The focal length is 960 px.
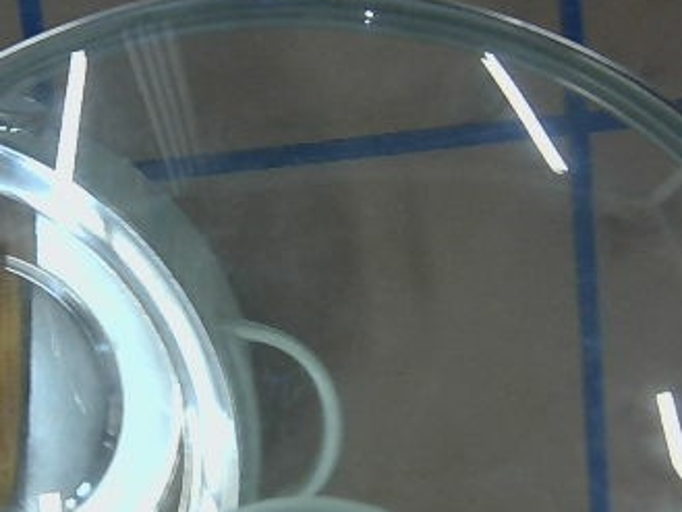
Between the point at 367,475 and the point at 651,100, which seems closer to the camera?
the point at 651,100

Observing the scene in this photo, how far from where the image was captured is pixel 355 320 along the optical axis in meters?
0.460

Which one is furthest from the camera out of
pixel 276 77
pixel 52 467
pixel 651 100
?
pixel 276 77

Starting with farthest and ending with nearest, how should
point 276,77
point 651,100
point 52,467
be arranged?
1. point 276,77
2. point 52,467
3. point 651,100

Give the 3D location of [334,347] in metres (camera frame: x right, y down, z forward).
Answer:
(-0.003, 0.044, 0.463)

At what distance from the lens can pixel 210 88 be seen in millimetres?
446

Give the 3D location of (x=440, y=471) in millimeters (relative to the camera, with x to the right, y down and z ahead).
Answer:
(48, 105, 467)

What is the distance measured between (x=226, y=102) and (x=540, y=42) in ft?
0.881

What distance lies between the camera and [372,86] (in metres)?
0.459

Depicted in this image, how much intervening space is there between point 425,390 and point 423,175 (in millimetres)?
103

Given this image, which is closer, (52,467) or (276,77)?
(52,467)

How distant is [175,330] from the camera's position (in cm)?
31.3

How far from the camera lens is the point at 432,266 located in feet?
1.512

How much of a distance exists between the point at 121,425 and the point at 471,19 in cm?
18.7

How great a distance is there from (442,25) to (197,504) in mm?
197

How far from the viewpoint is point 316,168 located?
456 millimetres

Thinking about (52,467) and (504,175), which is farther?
(504,175)

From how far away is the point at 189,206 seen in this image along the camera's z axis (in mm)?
454

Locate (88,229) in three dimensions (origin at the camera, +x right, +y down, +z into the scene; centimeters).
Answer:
(-8.2, -0.9, 30.8)

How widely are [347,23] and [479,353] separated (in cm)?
28.8

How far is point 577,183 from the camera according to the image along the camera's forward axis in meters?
0.464

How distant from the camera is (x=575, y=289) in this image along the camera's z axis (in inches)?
18.26

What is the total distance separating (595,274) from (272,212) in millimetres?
153
